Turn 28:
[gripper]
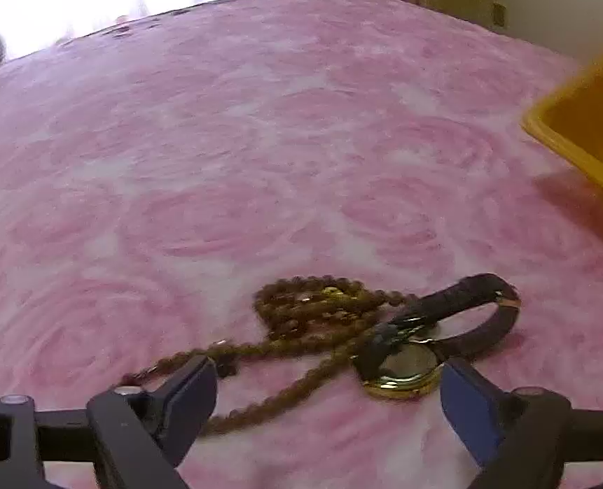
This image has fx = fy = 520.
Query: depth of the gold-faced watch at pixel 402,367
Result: 0.214 metres.
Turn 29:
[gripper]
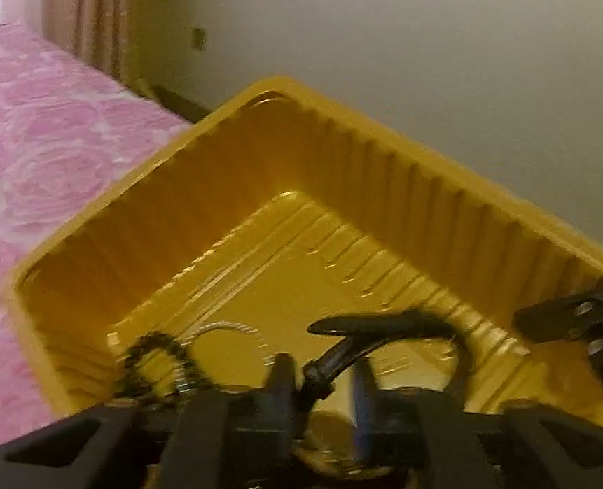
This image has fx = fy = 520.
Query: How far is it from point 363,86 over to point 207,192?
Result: 1.247 metres.
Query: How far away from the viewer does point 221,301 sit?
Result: 0.300 metres.
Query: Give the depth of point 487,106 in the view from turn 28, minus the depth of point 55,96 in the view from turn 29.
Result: -0.179 metres.
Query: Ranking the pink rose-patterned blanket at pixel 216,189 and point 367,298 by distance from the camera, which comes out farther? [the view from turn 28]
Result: The pink rose-patterned blanket at pixel 216,189.
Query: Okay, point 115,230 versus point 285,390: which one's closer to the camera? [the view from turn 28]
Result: Point 285,390.
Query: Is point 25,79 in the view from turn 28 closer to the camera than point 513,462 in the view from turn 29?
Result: No.
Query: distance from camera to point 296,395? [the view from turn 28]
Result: 0.217 metres.
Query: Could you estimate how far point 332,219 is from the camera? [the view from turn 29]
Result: 0.323 metres.
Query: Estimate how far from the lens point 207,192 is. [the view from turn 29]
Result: 0.315 metres.
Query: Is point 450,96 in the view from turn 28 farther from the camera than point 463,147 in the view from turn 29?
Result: No.
